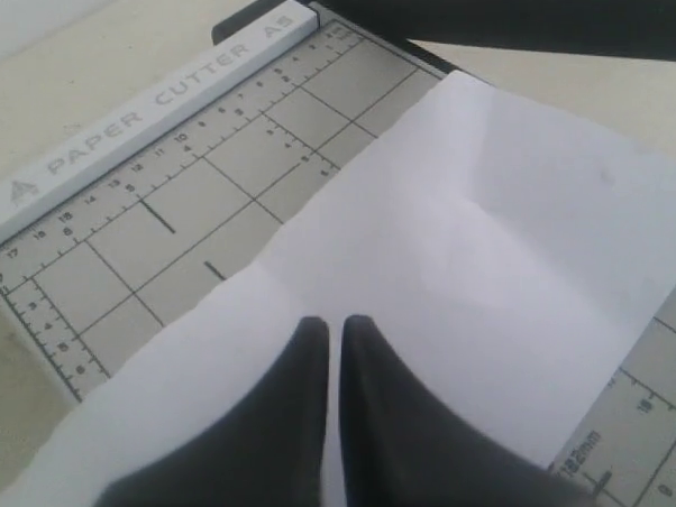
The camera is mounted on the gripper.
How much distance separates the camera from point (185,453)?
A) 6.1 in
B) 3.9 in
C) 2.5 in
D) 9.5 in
C) 2.5 in
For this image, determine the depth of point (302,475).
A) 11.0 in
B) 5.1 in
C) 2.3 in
C) 2.3 in
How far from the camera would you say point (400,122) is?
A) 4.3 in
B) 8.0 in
B) 8.0 in
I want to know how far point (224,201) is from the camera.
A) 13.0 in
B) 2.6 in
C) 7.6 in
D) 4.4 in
C) 7.6 in
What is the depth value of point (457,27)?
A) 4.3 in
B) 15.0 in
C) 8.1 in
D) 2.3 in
C) 8.1 in
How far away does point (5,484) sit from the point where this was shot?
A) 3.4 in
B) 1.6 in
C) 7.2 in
C) 7.2 in
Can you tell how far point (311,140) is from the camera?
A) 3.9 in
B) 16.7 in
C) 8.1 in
C) 8.1 in
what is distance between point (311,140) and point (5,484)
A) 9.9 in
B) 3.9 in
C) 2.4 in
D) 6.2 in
D) 6.2 in
